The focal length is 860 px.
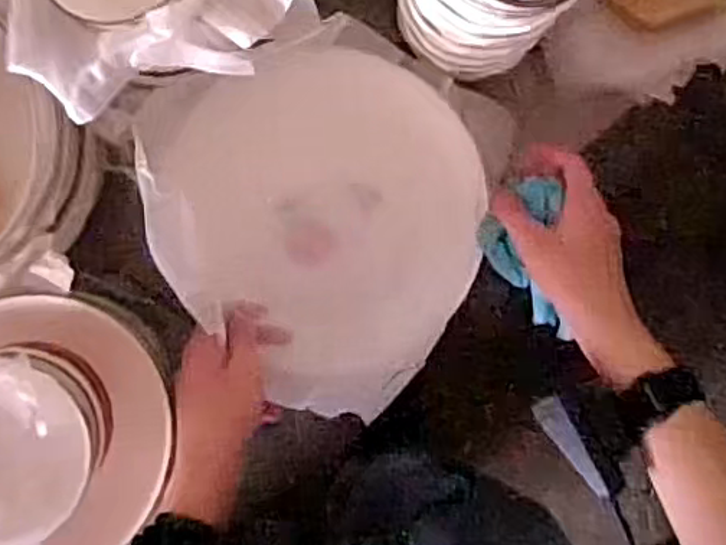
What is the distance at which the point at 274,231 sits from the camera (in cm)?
69.4

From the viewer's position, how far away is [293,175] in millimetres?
691

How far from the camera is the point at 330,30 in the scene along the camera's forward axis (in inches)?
26.05

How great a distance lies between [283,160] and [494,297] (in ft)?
0.771

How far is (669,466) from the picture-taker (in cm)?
52.9

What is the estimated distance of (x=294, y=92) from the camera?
0.674 m

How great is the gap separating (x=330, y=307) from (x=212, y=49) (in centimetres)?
24.9

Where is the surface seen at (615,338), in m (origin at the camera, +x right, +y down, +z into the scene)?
(0.157, 0.040, 0.554)

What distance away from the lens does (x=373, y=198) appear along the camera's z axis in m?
0.707

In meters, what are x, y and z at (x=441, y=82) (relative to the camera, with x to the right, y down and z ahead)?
(0.060, -0.149, 0.667)

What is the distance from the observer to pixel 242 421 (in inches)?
22.25

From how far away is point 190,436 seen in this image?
548mm

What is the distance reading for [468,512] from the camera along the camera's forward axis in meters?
0.782

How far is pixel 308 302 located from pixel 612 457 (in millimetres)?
268

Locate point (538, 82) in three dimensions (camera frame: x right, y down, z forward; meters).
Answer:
(0.147, -0.162, 0.730)
